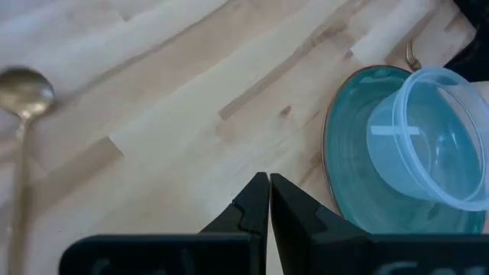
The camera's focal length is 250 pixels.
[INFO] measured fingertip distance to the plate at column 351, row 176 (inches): 8.4
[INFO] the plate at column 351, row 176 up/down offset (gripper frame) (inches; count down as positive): 3.3
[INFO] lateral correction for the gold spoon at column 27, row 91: left
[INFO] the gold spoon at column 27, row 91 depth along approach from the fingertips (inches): 4.0
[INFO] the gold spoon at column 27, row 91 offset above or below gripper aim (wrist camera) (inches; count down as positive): -1.0
